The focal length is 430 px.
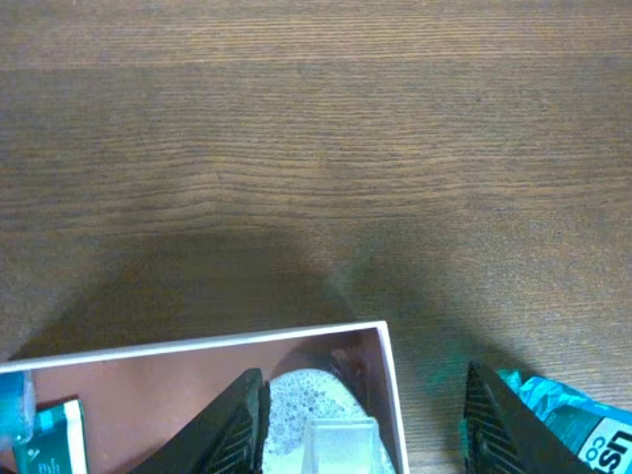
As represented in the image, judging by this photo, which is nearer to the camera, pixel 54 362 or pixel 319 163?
pixel 54 362

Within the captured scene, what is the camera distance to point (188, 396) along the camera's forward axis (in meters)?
0.233

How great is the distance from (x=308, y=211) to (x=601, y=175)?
19.1 centimetres

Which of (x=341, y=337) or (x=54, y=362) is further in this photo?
(x=341, y=337)

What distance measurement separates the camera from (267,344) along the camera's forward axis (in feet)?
0.777

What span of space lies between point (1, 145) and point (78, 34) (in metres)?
0.082

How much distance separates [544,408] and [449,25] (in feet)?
0.803

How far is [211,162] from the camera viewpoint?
0.261 meters

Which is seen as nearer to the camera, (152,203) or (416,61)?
(152,203)

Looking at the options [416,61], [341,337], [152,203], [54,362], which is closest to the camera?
[54,362]

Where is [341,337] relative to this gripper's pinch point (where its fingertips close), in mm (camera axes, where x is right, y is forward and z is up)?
(7, 140, -21)

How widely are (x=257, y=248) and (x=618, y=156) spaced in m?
0.242

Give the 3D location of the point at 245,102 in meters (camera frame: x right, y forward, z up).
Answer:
(-0.043, 0.269, 0.084)

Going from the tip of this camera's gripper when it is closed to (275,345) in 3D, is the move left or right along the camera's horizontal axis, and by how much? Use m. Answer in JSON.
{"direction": "left", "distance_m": 0.029}

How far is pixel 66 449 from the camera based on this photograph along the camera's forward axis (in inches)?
8.68

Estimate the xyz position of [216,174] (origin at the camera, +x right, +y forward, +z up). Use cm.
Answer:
(-5.8, 26.0, 3.7)

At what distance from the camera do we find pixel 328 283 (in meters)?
0.246

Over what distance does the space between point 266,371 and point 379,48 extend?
21.5 centimetres

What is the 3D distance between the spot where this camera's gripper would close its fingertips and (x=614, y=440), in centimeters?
12.6

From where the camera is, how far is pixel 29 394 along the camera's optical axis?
21.9cm

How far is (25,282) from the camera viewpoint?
0.811 feet

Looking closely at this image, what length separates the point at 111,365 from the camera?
23.5 cm

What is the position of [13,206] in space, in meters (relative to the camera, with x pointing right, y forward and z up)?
(-0.172, 0.256, 0.018)

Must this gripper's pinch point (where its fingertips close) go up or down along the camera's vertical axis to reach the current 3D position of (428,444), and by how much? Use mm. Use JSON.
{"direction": "down", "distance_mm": 79}

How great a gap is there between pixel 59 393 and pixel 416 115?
0.256 m

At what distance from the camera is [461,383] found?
23.5 centimetres

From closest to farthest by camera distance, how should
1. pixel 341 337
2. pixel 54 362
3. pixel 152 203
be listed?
pixel 54 362
pixel 341 337
pixel 152 203
